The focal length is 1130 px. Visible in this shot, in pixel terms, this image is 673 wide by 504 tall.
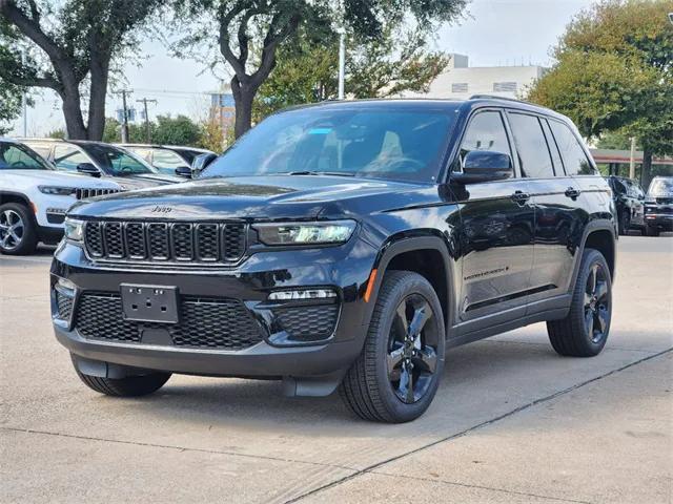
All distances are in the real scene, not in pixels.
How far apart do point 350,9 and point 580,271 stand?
2143cm

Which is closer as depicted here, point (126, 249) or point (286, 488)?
point (286, 488)

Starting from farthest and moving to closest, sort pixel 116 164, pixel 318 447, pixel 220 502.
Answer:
1. pixel 116 164
2. pixel 318 447
3. pixel 220 502

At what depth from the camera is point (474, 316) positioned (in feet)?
21.4

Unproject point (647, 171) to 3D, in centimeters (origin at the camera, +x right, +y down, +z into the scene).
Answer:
(1496, -387, 5428)

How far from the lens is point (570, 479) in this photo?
4.78m

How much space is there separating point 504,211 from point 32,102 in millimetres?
31011

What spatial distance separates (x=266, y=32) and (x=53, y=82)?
5695mm

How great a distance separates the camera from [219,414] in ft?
19.5

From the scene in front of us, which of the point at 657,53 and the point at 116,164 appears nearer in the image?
the point at 116,164

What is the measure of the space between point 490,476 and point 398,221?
4.80ft

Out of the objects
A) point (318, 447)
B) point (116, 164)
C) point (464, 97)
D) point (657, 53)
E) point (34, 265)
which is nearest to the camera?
point (318, 447)

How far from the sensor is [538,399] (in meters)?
6.48

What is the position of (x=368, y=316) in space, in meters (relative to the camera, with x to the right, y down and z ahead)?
(0.15, 0.31, 5.39)

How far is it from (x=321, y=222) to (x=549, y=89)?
48.3 meters

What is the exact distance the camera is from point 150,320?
5410 millimetres

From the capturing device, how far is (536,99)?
53.3 metres

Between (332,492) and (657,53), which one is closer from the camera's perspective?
(332,492)

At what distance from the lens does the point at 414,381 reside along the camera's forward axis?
19.4ft

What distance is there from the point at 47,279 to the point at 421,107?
21.8 feet

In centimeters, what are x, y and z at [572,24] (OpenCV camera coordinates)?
(1138, -1097, 5434)

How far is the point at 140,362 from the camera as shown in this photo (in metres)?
5.52

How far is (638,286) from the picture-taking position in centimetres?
1351
